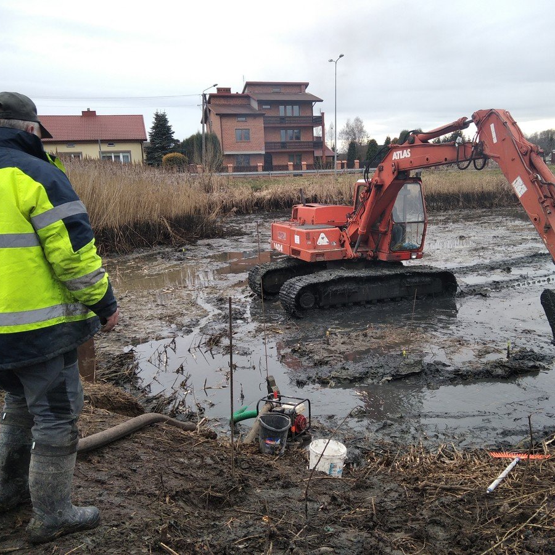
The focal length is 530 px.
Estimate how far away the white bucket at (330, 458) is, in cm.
382.2
